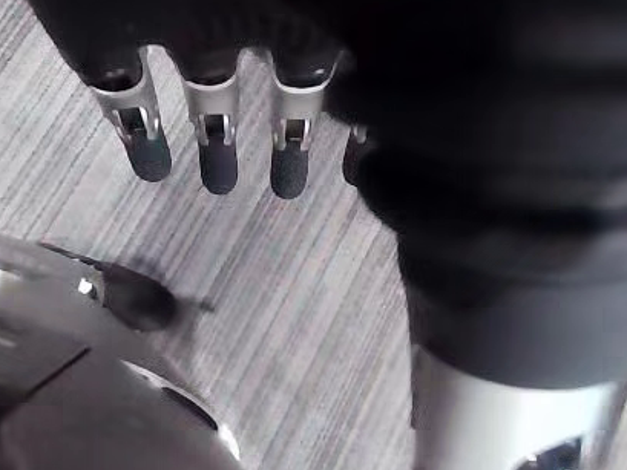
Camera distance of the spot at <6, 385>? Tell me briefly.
5 inches, roughly.

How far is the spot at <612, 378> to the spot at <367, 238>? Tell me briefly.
Roughly 22 inches in a straight line.

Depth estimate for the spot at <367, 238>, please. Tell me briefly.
Maybe 25 inches.

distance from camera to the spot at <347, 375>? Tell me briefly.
I'd estimate 24 inches.

